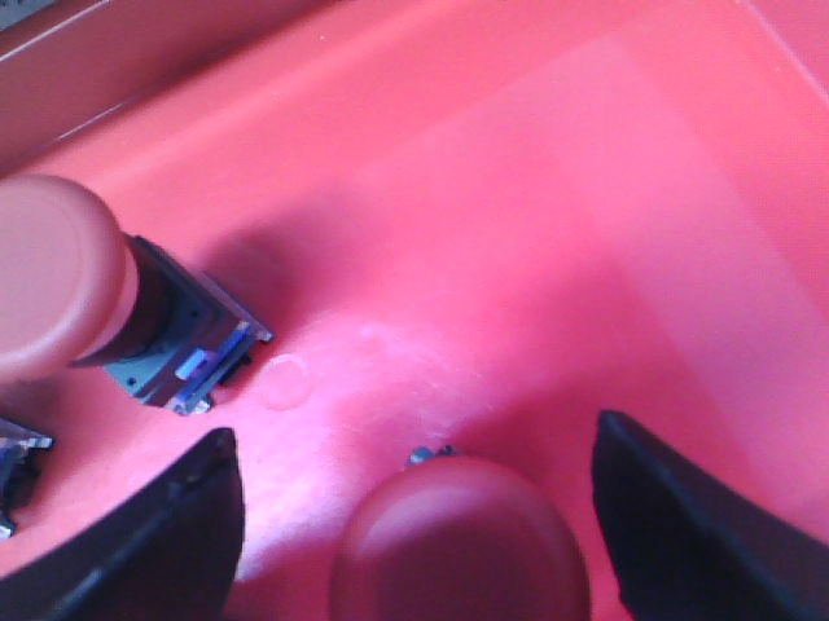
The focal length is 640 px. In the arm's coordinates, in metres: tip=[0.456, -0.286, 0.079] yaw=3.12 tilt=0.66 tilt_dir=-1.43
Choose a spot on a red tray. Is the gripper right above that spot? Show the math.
Red tray: pixel (544, 196)
Where the gripper would land: (426, 470)
Gap right in the image ≈ 0.029 m
Gap up in the image ≈ 0.075 m
Image right, in the arm's axes = (cos(yaw), sin(yaw)) = (cos(3.12), sin(3.12)) = (-1.000, 0.022)
Image up, in the arm's axes = (-sin(yaw), cos(yaw)) = (-0.022, -1.000)
Move = gap right × image right + gap up × image up = 0.029 × (-1.000, 0.022) + 0.075 × (-0.022, -1.000) = (-0.031, -0.074) m
New position = tip + move = (0.456, -0.286) + (-0.031, -0.074) = (0.425, -0.360) m
Distance to move = √((-0.031)² + (-0.074)²) = 0.080 m
Lined up (within 0.02 m)? 0.080 ≥ 0.02, so no
